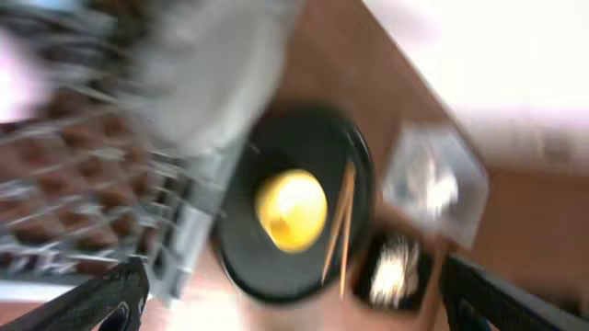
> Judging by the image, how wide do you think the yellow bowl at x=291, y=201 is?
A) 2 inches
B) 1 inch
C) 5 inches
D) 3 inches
C) 5 inches
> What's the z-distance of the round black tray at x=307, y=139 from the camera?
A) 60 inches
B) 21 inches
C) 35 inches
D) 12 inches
B) 21 inches
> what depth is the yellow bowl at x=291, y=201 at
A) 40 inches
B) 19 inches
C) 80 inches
B) 19 inches
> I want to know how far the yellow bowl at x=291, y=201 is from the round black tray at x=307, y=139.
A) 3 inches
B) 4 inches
B) 4 inches
